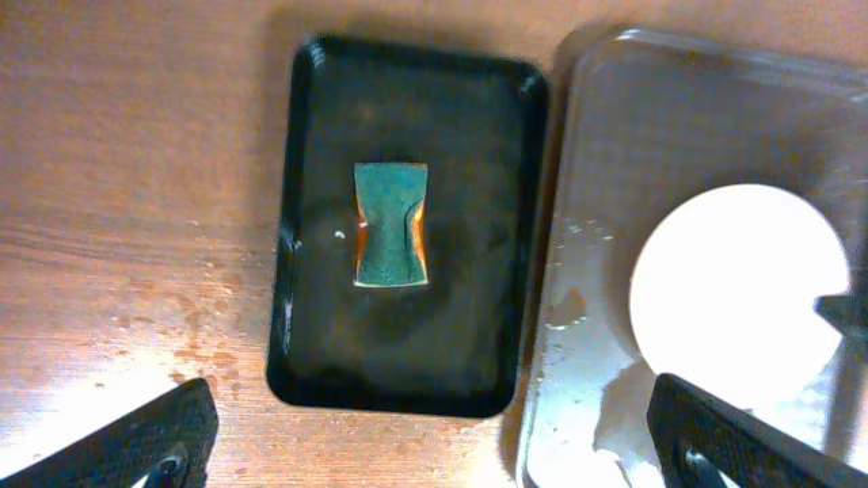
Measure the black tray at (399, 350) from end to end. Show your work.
Actual size ≈ 29.0 cm
Opposite edges: (391, 410), (423, 49)
Size in pixels = √((423 − 391)² + (410 − 49)²) = 362 px
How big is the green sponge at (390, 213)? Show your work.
Actual size ≈ 9.3 cm
Opposite edges: (390, 163), (390, 286)
Size in pixels = 286 − 163 = 123 px
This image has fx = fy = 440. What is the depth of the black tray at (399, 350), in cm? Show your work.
Distance = focal length × actual size / size in pixels = 440 × 29.0 / 362 = 35.2 cm
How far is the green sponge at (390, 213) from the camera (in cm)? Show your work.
Distance = focal length × actual size / size in pixels = 440 × 9.3 / 123 = 33.3 cm
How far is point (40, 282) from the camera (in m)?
0.34
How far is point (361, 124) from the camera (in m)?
0.35
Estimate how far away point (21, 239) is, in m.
0.34
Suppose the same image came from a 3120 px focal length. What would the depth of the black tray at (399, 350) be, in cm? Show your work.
Distance = focal length × actual size / size in pixels = 3120 × 29.0 / 362 = 249.9 cm
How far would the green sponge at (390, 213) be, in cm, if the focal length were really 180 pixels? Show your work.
Distance = focal length × actual size / size in pixels = 180 × 9.3 / 123 = 13.6 cm
